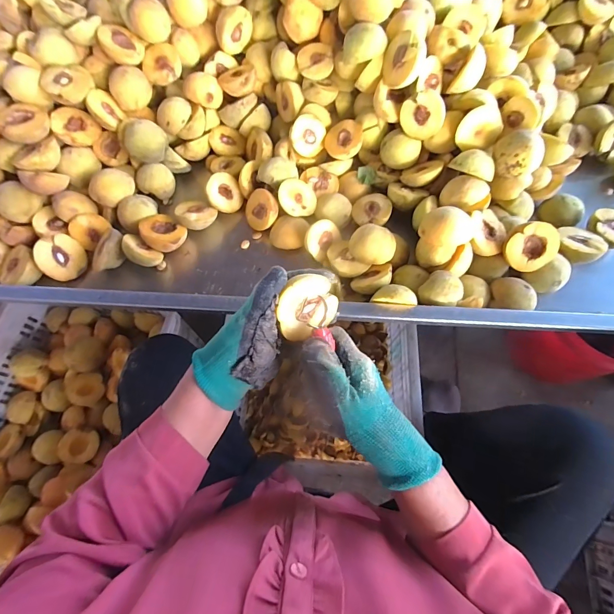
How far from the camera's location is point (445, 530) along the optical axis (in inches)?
11.25

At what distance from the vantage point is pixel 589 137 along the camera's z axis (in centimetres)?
61.3

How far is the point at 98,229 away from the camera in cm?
56.1

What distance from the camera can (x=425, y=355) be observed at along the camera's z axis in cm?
86.6

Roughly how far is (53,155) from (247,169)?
1.026 feet

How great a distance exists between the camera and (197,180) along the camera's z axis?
662 millimetres

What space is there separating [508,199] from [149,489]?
0.618 meters

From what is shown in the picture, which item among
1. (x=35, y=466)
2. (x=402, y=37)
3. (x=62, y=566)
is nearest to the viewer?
(x=62, y=566)

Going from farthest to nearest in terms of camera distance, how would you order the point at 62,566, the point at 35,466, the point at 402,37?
the point at 35,466
the point at 402,37
the point at 62,566

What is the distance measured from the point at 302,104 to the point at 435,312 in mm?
426

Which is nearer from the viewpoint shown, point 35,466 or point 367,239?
point 367,239

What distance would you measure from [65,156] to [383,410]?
0.642m

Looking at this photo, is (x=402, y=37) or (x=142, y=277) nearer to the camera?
(x=402, y=37)

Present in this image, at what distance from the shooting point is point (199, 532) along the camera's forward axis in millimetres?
298

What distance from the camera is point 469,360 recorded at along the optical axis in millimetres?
895

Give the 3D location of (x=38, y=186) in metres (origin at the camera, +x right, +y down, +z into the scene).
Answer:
(-0.425, -0.191, 0.535)

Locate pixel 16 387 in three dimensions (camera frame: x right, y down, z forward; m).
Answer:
(-0.637, 0.176, 0.740)

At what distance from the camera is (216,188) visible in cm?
57.4

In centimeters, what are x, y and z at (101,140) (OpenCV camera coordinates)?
(-36.6, -29.6, 60.0)

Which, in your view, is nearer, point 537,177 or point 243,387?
point 243,387

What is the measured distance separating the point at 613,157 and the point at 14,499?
1.295 metres

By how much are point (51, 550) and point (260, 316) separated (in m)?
0.248

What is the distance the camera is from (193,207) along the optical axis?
1.892ft
